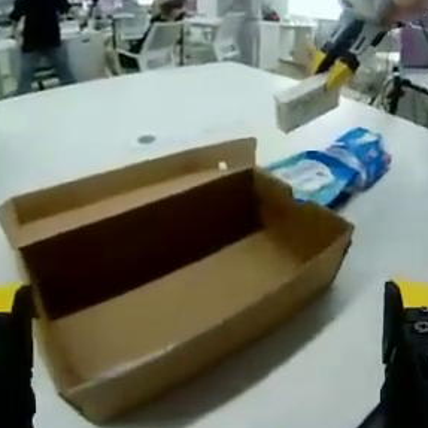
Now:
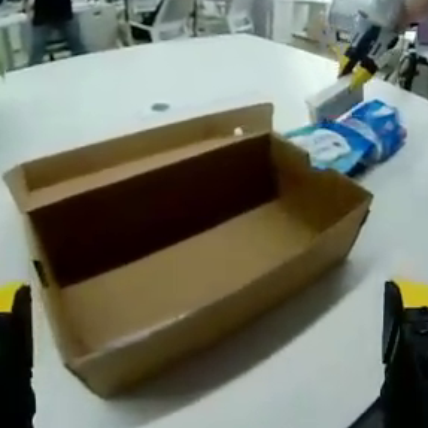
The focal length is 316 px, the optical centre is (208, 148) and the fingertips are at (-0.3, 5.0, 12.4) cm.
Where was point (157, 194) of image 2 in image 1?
[144, 229]
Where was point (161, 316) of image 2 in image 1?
[151, 347]
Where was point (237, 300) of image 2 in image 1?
[223, 331]
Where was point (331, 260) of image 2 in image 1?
[317, 287]
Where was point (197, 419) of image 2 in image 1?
out of view
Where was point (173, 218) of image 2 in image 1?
[161, 252]
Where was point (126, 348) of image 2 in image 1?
[117, 378]
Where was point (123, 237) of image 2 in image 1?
[112, 271]
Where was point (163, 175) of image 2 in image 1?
[150, 211]
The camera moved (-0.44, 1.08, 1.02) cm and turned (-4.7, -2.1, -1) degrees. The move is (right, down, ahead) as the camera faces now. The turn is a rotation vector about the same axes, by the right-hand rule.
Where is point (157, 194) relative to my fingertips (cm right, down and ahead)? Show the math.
Same point in image 1: (144, 229)
Lens distortion: small
With the camera's turn undone = (144, 229) rotated by (4.7, 2.1, 1) degrees = (156, 200)
Parallax in y = 200 - 194 = 6 px, too small to triangulate
Depth: about 31.8 cm
Right of the camera: about -5.3 cm
Down from the camera: about 4.7 cm
Offset = (right, down, depth) - fingertips = (-5.3, 4.7, 31.8) - (-0.3, 5.0, 12.4) = (-5.0, -0.3, 19.4) cm
Would the fingertips close on that exact spot? no
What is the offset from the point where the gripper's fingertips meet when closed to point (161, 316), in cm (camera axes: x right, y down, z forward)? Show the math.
Same point in image 1: (151, 347)
Lens distortion: too large to triangulate
Depth: about 25.5 cm
Right of the camera: about -4.3 cm
Down from the camera: about 15.2 cm
Offset = (right, down, depth) - fingertips = (-4.3, 15.2, 25.5) - (-0.3, 5.0, 12.4) = (-4.0, 10.2, 13.1) cm
Would the fingertips close on that exact spot? no
